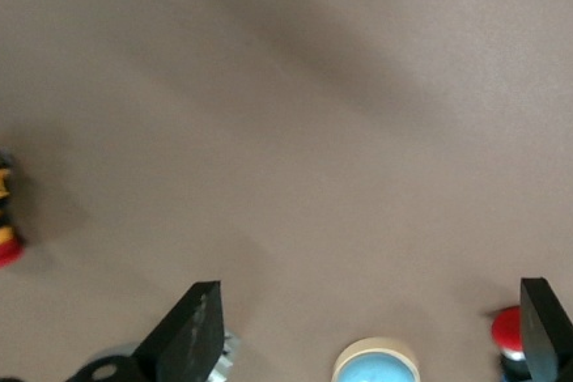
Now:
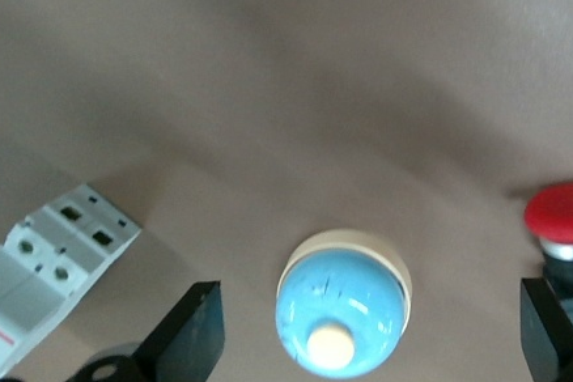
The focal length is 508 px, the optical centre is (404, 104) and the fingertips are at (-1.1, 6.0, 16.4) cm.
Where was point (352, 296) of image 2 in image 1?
out of view
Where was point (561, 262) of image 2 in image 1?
[513, 361]
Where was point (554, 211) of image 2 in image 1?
[508, 327]
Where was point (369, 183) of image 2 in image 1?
[393, 308]
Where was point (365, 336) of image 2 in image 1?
out of view
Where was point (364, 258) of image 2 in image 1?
[392, 358]
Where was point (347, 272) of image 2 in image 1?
[382, 368]
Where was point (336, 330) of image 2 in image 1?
out of view
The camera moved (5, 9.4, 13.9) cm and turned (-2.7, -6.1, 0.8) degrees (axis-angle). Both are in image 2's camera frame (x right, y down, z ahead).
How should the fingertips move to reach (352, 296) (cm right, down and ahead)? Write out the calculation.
In image 1: out of view, so can't triangulate
Estimated depth ≈ 21.2 cm
Right of the camera = (x - centre x) * depth / focal length = (352 - 404) * 21.2 / 508 = -2.2 cm
Down from the camera = (y - centre y) * depth / focal length = (296 - 104) * 21.2 / 508 = 8.0 cm
From the fingertips = (right, down, depth) - fingertips = (-2.2, 8.0, 21.2) - (-1.1, 6.0, 16.4) = (-1.1, 2.0, 4.8) cm
Would closing now pinch that exact spot? no
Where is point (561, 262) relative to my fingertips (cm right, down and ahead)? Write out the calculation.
In image 1: (513, 361)
Lens distortion: small
Without the rotation = (513, 361) rotated by (2.7, 6.1, -0.8) degrees = (571, 337)
Shift in y = 337 - 262 = 75 px
Pixels from centre = 337 - 104 = 233 px
Depth = (focal length * move down - pixels from centre * move ahead) / shift = (508 * 9.4 - 233 * 13.9) / 75 = (4775.2 - 3238.7) / 75 = 1536.5 / 75 = 20.5 cm
Right of the camera = (x - centre x) * depth / focal length = (561 - 404) * 20.5 / 508 = 6.3 cm
Down from the camera = (y - centre y) * depth / focal length = (262 - 104) * 20.5 / 508 = 6.4 cm
From the fingertips = (right, down, depth) - fingertips = (6.3, 6.4, 20.5) - (-1.1, 6.0, 16.4) = (7.4, 0.4, 4.1) cm
Would closing now pinch that exact spot? no
